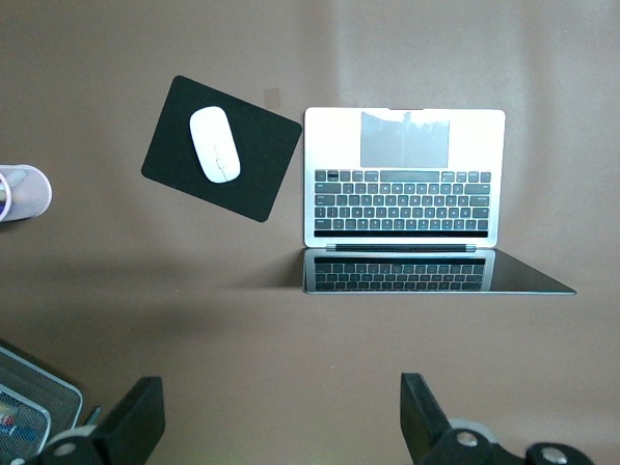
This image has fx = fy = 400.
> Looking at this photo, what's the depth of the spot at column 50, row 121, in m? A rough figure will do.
Close to 0.60m.
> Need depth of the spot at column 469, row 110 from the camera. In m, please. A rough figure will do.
0.61m.
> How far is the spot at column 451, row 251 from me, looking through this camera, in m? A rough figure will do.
It's roughly 0.63m from the lens.
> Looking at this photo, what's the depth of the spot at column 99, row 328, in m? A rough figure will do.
0.65m or so.
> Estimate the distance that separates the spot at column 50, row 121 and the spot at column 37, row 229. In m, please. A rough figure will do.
0.17m or so.
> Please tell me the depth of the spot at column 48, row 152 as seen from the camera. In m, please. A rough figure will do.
It's roughly 0.61m from the lens.
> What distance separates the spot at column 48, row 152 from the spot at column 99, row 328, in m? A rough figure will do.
Looks like 0.29m.
